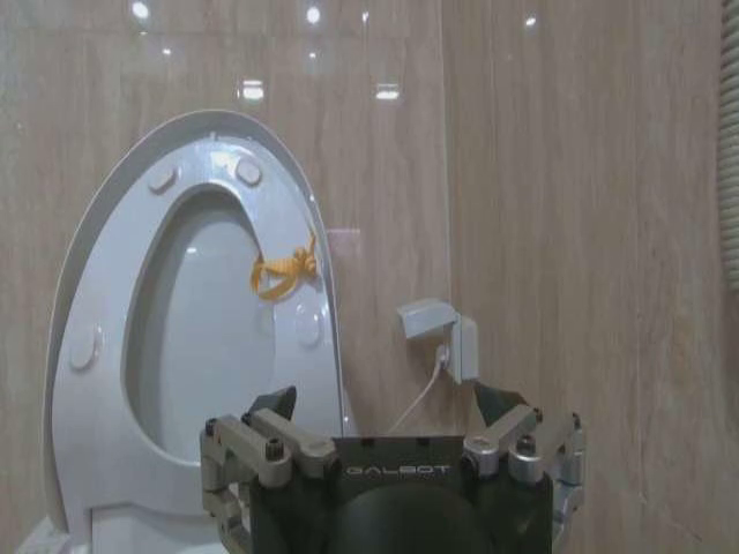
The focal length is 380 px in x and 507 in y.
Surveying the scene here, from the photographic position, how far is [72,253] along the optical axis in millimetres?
532

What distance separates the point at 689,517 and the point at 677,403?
0.074m

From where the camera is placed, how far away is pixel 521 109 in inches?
22.36

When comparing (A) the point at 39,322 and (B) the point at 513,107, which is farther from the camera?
(A) the point at 39,322

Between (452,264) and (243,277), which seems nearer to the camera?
(243,277)

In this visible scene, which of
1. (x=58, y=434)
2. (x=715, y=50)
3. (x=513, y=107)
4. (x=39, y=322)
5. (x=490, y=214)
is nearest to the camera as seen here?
(x=715, y=50)

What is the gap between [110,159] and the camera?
0.811 meters

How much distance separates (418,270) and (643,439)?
1.846ft

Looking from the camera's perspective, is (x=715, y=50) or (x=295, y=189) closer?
(x=715, y=50)

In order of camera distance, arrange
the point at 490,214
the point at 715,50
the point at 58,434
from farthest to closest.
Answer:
the point at 490,214 > the point at 58,434 > the point at 715,50

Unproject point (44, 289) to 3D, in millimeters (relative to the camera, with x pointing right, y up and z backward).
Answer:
(-692, -14, -783)

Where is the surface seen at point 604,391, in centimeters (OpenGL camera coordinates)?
(26.2, -9.4, -41.6)

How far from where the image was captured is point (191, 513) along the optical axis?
48.3cm

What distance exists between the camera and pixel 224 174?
0.587 meters

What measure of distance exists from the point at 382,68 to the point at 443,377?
0.571 metres

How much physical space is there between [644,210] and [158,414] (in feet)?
2.099

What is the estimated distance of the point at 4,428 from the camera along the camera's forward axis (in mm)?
758

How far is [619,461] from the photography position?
1.303 ft

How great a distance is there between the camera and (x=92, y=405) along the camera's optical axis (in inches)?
19.20

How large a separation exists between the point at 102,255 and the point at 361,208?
513mm

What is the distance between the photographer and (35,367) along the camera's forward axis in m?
0.773

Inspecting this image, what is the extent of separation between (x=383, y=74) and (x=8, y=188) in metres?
0.829

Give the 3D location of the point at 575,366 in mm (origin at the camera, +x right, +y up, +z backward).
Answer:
(256, -81, -465)
